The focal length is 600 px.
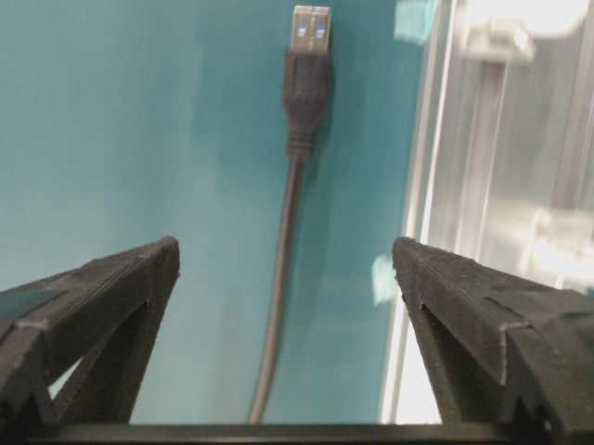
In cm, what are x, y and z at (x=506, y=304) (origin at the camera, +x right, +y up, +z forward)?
(3.3, -1.2, 9.5)

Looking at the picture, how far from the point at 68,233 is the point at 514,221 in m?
0.154

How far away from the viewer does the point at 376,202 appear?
219 millimetres

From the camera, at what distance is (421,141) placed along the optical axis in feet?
0.657

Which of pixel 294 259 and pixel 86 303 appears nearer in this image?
pixel 86 303

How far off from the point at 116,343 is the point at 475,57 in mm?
132

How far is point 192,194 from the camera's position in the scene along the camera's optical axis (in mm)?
215

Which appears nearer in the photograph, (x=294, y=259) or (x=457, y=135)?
(x=457, y=135)

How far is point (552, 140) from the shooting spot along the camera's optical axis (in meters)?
0.191

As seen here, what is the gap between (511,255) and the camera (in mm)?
199

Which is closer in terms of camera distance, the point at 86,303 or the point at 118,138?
the point at 86,303

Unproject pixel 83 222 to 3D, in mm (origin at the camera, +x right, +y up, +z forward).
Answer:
(-75, 3, 215)

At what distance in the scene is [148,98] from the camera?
205 mm

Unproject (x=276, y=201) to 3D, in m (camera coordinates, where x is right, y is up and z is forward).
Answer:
(-0.006, 0.011, 0.217)

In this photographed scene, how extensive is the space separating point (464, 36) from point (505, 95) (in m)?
0.022

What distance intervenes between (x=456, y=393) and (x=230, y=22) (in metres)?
0.141

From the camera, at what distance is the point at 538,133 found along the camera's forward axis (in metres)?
0.190

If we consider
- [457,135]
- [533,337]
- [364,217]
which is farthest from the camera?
[364,217]

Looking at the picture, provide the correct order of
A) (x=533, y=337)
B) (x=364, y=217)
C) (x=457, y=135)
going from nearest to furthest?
(x=533, y=337), (x=457, y=135), (x=364, y=217)

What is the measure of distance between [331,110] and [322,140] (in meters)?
0.011

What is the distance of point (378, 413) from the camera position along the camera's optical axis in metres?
0.243

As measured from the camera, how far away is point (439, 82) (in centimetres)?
18.8
